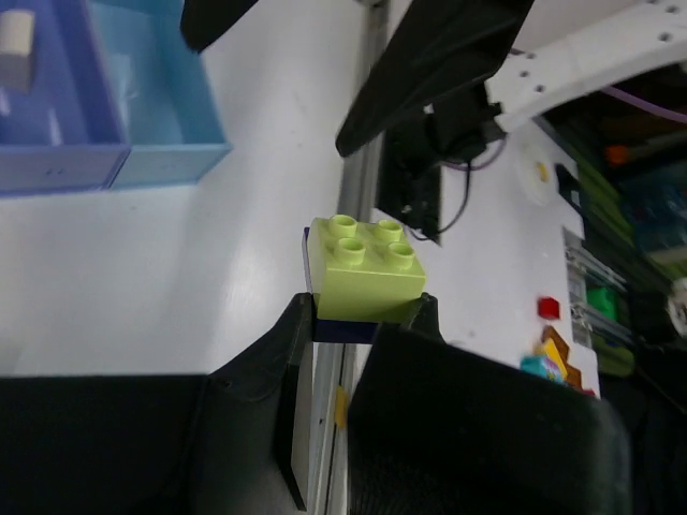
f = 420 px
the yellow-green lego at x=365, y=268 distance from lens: 0.127 metres.
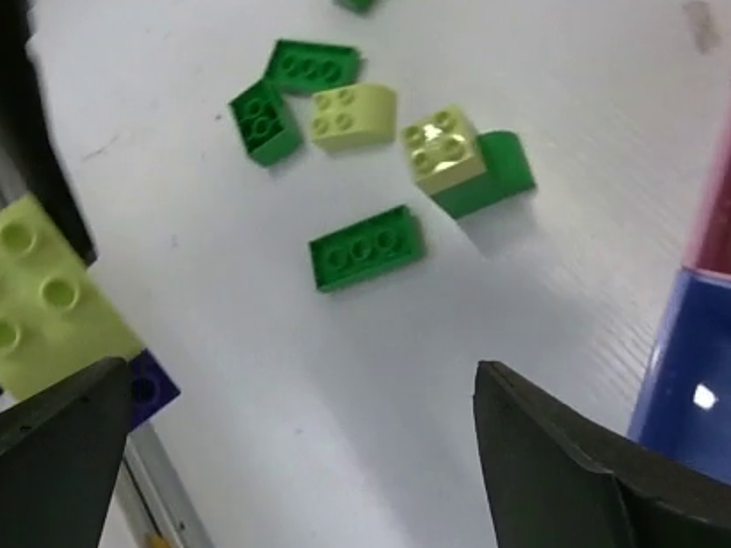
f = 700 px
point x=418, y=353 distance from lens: 0.376 metres.
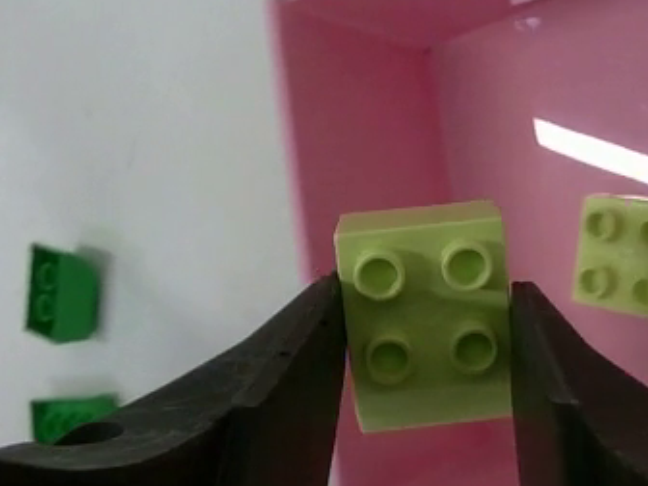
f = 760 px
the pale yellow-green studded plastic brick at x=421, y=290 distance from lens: 0.138 metres.
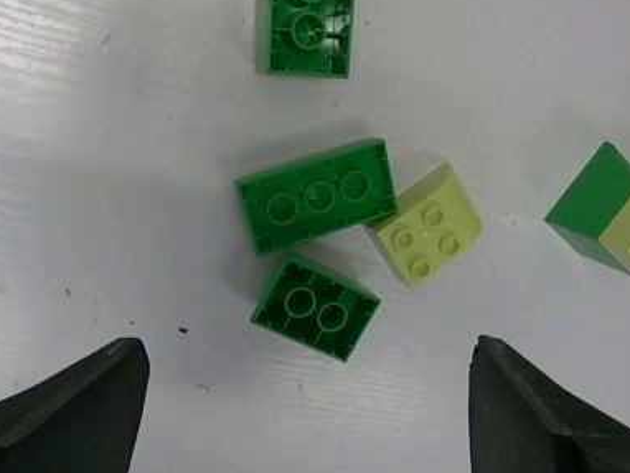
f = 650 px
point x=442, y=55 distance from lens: 0.279 metres.
